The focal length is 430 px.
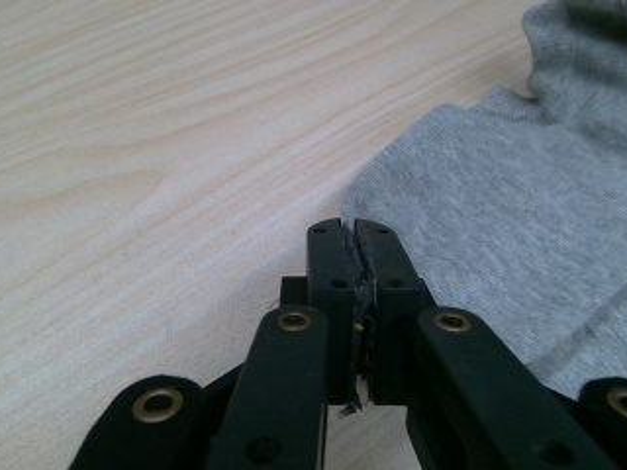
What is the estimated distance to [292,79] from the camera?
0.553ft

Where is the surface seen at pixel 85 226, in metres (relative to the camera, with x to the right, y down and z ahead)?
(-0.071, -0.003, 0.131)

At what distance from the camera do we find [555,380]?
0.097m

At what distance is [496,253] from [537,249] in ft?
0.037

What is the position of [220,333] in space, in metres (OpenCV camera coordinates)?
(-0.026, 0.027, 0.118)

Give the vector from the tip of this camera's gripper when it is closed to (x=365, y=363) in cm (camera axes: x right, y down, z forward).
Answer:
(0.1, 1.8, -2.9)

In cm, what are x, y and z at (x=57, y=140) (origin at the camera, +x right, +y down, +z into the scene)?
(-8.8, -3.3, 14.6)

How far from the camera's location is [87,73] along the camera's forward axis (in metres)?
0.162

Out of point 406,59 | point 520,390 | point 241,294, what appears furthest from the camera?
point 406,59

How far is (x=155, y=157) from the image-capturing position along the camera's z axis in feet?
0.477

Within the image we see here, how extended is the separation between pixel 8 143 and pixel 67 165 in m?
0.023

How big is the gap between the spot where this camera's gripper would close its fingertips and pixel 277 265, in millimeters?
25

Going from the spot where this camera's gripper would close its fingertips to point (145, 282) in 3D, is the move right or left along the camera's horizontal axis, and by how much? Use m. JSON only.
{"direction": "left", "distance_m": 0.058}

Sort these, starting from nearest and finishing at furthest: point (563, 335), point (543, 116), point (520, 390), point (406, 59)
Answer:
point (520, 390) → point (563, 335) → point (543, 116) → point (406, 59)

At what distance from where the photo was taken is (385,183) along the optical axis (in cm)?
12.9

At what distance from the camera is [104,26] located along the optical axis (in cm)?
17.6

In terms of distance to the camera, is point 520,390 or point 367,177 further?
point 367,177

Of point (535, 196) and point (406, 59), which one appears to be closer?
point (535, 196)

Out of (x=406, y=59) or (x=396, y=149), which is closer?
(x=396, y=149)

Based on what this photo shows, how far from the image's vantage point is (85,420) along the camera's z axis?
105 millimetres

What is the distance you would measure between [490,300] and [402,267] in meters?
0.035

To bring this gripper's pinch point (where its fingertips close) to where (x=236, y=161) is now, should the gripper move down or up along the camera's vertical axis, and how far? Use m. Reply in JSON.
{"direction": "up", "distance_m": 0.033}

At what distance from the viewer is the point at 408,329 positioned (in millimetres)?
76

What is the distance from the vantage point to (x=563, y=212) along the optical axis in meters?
0.122

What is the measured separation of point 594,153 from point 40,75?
0.199 metres

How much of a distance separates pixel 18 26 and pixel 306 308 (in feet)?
0.598

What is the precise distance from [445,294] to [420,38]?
131 millimetres
